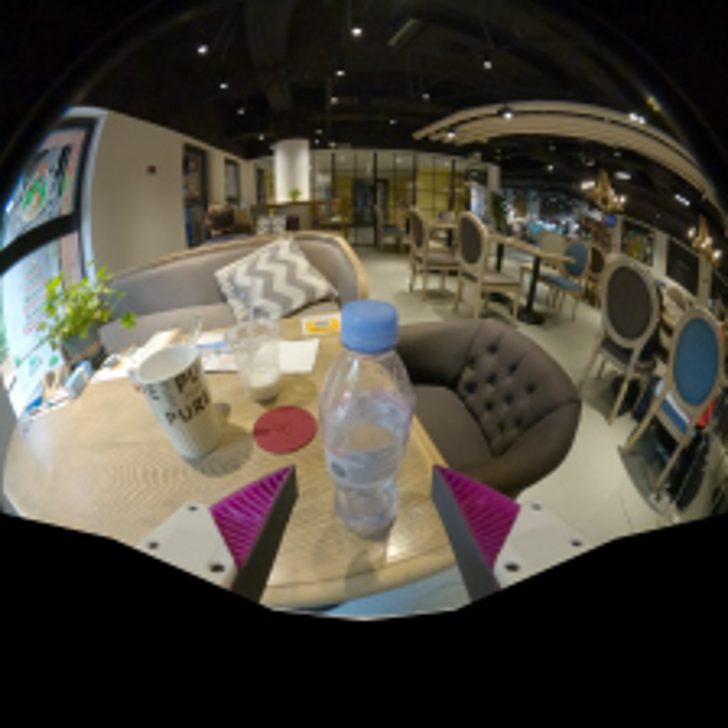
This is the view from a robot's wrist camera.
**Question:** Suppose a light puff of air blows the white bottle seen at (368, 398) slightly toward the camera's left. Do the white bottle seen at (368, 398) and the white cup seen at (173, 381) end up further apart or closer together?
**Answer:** closer together

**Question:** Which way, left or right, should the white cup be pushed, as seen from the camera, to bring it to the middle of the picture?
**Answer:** right

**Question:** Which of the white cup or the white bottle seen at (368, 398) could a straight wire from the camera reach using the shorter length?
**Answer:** the white bottle

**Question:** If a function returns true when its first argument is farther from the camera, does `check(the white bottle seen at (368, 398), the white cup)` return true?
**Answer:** no

